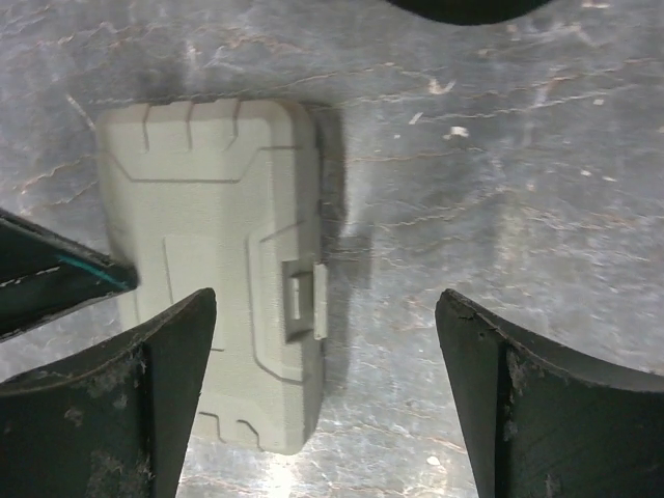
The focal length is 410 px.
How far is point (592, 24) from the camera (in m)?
0.181
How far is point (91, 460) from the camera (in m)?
0.072
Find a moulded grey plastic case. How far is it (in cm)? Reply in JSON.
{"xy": [209, 184], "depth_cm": 20.1}
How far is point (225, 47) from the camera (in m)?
0.231
